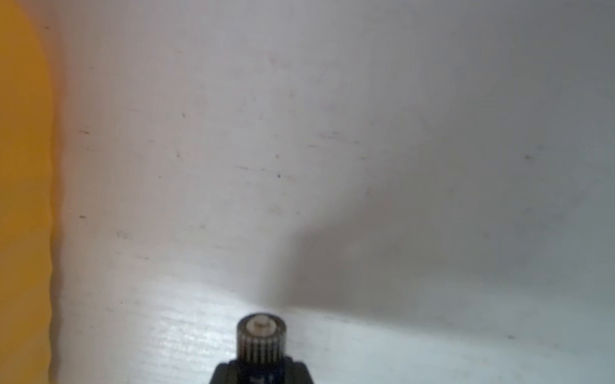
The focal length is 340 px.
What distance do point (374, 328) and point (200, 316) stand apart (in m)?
0.059

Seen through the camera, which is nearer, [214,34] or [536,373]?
[214,34]

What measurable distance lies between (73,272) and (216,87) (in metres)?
0.078

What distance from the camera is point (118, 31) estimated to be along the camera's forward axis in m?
0.094

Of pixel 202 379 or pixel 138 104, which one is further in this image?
pixel 202 379

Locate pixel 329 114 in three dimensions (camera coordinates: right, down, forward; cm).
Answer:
(0.6, -2.2, 10.4)

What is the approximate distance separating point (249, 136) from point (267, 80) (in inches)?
0.64

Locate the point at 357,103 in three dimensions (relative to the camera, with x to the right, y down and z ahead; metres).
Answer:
(0.014, -0.024, 0.104)

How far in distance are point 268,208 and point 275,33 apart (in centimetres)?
4.9

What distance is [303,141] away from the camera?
105 millimetres

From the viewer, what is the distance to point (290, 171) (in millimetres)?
106

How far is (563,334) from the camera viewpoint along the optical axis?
120 mm

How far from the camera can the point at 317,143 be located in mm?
105

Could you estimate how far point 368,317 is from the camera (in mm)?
117

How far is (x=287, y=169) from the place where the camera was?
0.347 ft

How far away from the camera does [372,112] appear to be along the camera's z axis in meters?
0.105

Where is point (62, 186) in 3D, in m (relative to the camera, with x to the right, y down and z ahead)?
(-0.081, -0.002, 0.101)

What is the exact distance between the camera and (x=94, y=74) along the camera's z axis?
0.096 meters

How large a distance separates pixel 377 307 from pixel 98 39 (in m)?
0.118
